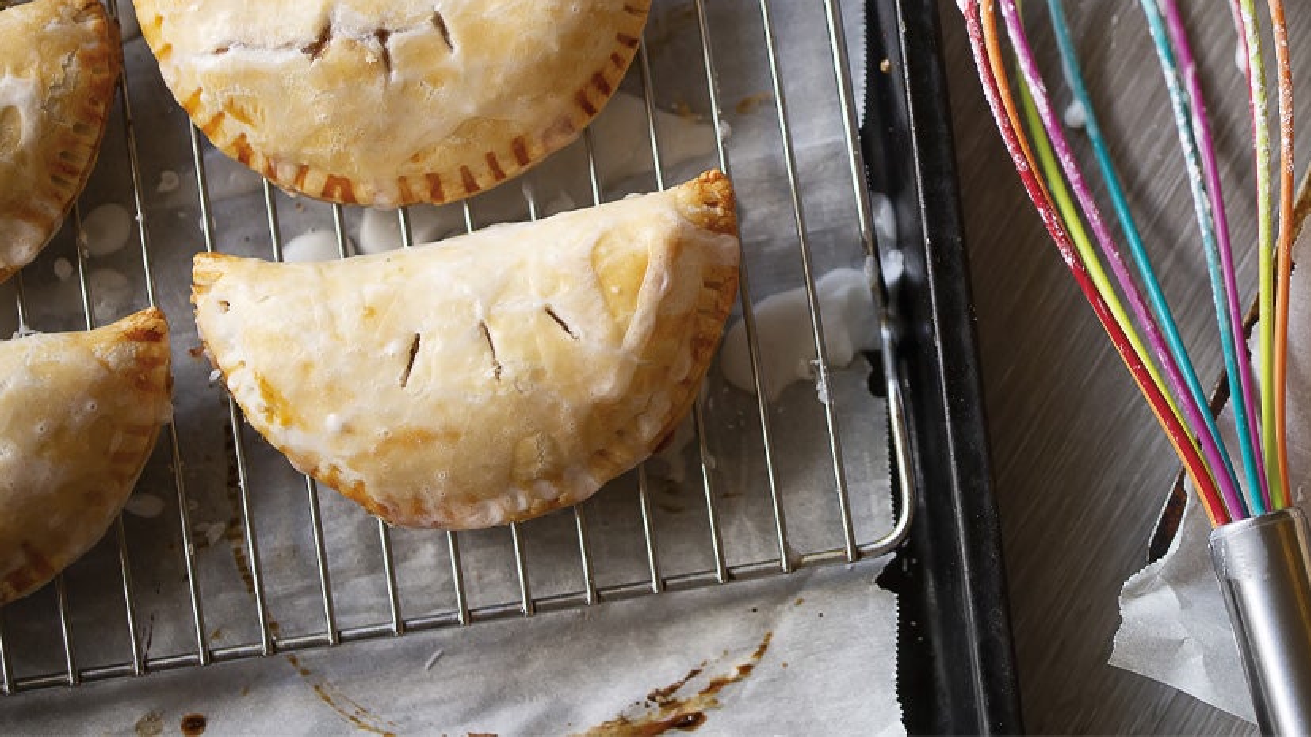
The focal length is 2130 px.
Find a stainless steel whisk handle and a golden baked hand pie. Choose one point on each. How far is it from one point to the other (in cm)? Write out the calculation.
Stainless steel whisk handle: at (1286, 625), depth: about 41.8 cm
Golden baked hand pie: at (482, 355), depth: about 43.3 cm
Offset across the image: about 16.8 cm
Depth offset = 43.3 - 41.8 = 1.5 cm
Straight-line distance = sqrt(offset across the image^2 + depth offset^2) = sqrt(16.8^2 + 1.5^2) = 16.9 cm
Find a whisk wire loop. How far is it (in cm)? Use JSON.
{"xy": [1180, 72], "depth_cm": 47.4}
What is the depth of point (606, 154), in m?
0.465
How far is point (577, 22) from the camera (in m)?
0.446
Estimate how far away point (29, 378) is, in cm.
44.0
